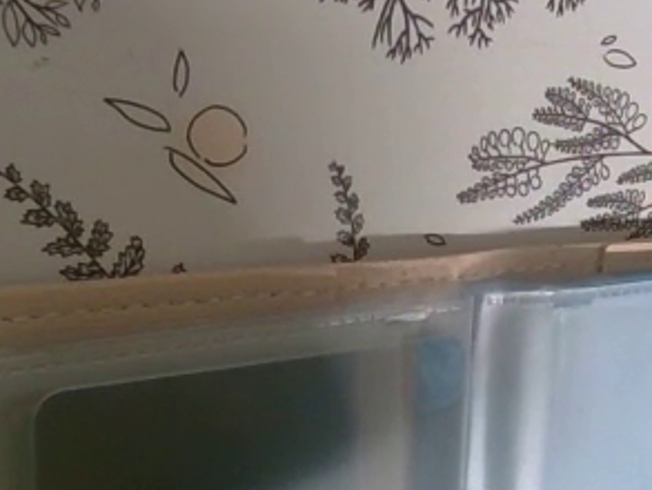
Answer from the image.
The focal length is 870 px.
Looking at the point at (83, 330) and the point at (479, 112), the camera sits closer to the point at (83, 330).
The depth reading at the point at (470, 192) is 12 centimetres.
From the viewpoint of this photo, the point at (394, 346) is 11 centimetres away.
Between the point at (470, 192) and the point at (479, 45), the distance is 2 centimetres.
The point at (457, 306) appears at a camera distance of 11 centimetres.
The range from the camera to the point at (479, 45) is 12 centimetres.
